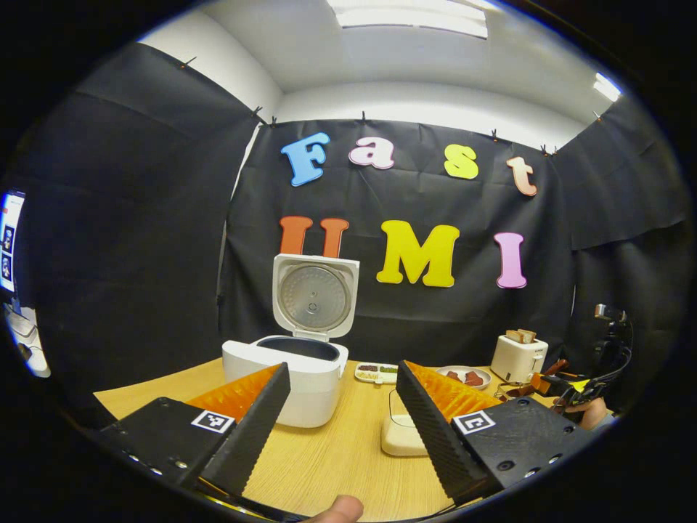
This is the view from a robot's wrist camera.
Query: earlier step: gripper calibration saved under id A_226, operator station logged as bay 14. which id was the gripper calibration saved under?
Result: A_226
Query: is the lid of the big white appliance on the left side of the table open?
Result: yes, its lid is standing open.
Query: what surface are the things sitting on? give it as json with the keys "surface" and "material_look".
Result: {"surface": "table", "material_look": "light wood"}
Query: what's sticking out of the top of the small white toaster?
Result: slices of bread
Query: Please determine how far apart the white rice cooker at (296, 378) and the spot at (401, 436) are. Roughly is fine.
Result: 22 cm
